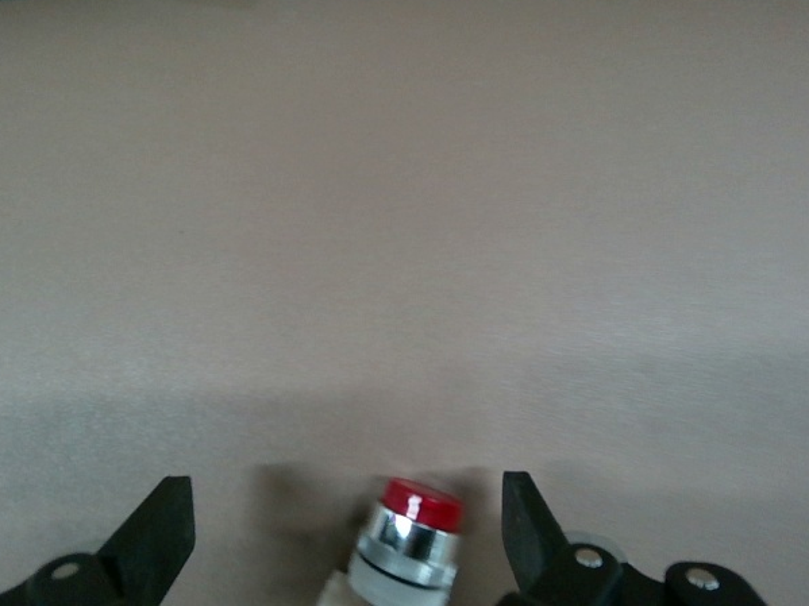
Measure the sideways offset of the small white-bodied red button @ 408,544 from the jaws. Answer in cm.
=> 1.7 cm to the right, roughly.
